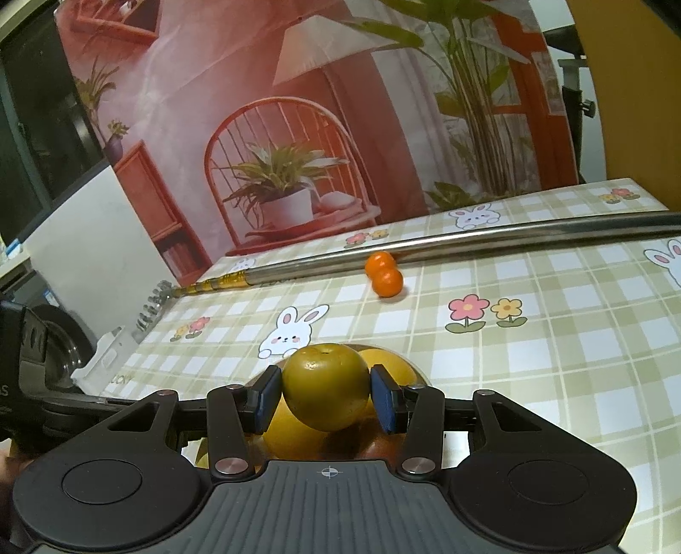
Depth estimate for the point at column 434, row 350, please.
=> Looks like 271 millimetres.
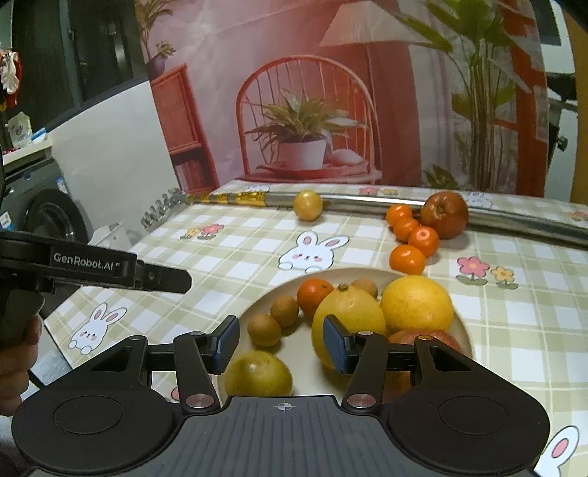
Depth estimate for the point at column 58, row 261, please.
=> Looks like 105 millimetres.
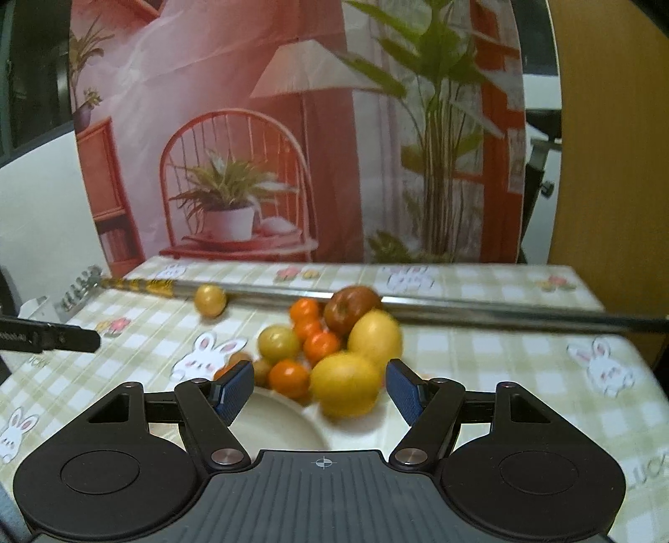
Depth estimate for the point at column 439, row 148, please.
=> Looks like 587 millimetres.
